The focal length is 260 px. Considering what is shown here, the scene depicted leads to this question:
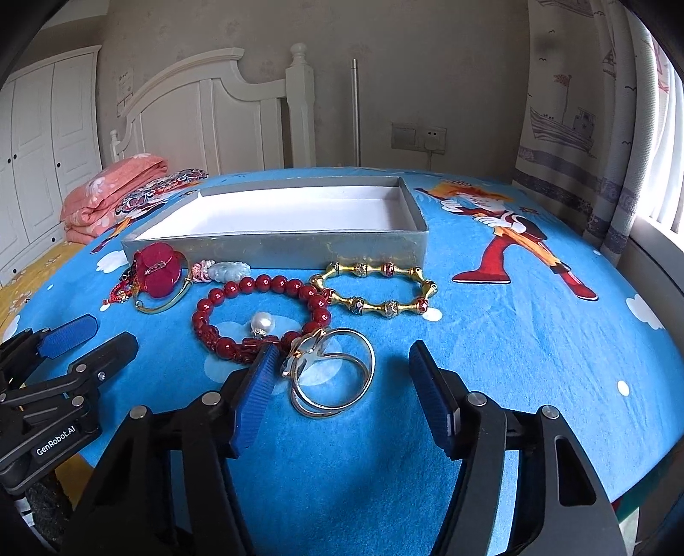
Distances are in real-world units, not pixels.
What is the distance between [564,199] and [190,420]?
621mm

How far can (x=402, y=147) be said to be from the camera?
29.96 inches

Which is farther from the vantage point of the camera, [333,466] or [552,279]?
[552,279]

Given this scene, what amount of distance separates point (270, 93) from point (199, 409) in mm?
986

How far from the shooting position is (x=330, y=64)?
0.660 m

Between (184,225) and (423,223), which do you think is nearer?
(423,223)

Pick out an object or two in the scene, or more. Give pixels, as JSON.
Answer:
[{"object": "silver bangles", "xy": [331, 377]}]

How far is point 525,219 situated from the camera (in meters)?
0.301

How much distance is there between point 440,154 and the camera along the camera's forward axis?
73.1 centimetres

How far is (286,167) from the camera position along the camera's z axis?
888mm

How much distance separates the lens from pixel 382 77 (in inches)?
25.41

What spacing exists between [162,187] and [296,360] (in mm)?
840

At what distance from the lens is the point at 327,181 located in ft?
1.050

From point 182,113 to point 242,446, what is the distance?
4.396 ft

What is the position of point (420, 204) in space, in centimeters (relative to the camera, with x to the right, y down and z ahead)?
(10.1, -10.3, 32.5)

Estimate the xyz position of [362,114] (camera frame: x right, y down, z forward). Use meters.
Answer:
(0.062, -0.549, 0.737)

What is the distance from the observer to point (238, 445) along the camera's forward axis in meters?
0.062

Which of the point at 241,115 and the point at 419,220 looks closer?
the point at 419,220
